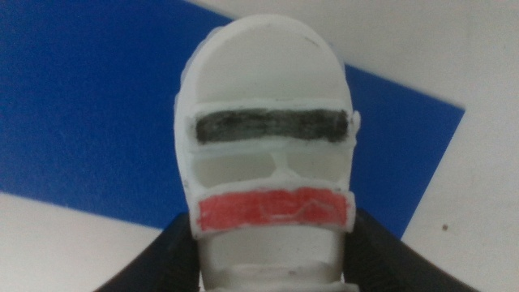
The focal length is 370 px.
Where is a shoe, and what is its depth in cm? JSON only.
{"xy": [268, 154], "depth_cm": 10.2}
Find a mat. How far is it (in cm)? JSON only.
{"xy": [89, 113], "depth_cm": 14.9}
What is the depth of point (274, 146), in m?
0.10
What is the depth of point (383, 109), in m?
0.16
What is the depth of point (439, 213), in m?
0.19
